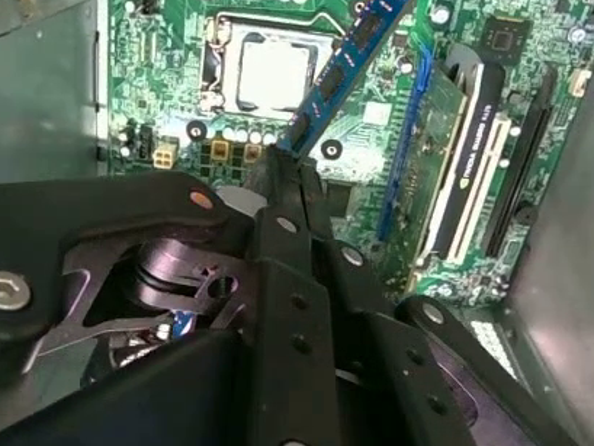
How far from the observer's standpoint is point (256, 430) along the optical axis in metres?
0.07

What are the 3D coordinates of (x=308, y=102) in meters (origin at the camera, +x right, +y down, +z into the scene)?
(0.003, -0.037, 0.176)

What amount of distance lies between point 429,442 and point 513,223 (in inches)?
11.07

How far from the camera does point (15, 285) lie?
7.0 centimetres

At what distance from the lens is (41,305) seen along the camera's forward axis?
0.07m

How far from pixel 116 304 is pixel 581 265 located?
0.25 m

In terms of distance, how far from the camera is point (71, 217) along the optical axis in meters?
0.09

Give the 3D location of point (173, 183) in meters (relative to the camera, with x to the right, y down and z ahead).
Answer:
(-0.025, -0.008, 0.114)

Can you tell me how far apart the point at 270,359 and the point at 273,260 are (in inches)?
1.09

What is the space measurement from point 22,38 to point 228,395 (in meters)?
0.19

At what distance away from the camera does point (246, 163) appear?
32.2 centimetres

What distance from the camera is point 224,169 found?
324mm

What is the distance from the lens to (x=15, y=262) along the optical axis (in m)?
0.07

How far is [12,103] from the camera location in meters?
0.21

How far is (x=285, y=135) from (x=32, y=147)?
121 mm

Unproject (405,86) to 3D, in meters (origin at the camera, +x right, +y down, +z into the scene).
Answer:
(0.055, -0.070, 0.302)

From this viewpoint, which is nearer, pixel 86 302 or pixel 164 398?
pixel 164 398

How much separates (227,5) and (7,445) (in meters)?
0.26

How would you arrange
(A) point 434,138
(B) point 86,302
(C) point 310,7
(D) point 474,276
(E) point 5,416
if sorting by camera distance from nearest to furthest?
(E) point 5,416
(B) point 86,302
(A) point 434,138
(C) point 310,7
(D) point 474,276

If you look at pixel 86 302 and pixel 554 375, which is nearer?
pixel 86 302

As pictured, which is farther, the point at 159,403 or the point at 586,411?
the point at 586,411

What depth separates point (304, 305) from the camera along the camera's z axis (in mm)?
95

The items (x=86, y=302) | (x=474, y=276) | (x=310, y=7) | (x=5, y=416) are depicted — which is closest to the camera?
(x=5, y=416)
